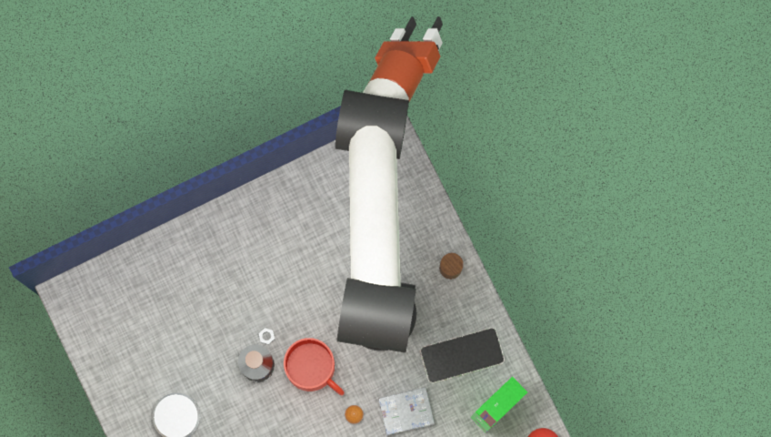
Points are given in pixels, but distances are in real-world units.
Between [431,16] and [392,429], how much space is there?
1132 millimetres

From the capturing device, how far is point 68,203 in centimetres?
453.0

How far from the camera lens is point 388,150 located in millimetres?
3405

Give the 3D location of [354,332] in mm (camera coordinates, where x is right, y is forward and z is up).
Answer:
(-47, 3216, -172)

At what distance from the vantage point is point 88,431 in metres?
4.46

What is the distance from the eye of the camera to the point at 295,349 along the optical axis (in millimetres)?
3855

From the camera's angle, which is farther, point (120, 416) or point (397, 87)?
point (120, 416)

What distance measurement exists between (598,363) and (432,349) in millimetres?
737

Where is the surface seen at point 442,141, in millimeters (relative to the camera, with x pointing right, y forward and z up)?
(122, 4557, 164)

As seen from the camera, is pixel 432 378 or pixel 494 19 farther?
pixel 494 19

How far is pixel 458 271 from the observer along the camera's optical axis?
382.7cm

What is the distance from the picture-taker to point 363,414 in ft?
12.54

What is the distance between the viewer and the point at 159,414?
12.484 ft

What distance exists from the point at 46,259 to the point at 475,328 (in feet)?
2.56

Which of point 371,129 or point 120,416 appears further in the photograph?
point 120,416

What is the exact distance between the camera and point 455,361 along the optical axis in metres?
3.85

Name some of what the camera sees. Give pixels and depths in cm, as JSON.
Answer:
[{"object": "ball", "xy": [354, 414], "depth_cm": 380.9}, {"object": "cylinder", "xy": [451, 266], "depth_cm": 382.8}]

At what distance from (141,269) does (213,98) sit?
0.78m
